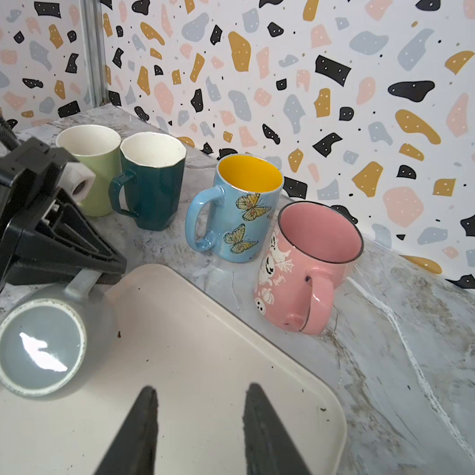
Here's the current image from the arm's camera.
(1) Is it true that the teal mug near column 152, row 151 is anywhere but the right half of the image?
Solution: Yes.
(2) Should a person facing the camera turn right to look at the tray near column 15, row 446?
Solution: Yes.
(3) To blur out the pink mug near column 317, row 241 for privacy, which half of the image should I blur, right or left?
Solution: Right.
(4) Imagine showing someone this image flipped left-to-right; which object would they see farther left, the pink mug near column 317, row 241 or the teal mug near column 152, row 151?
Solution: The pink mug.
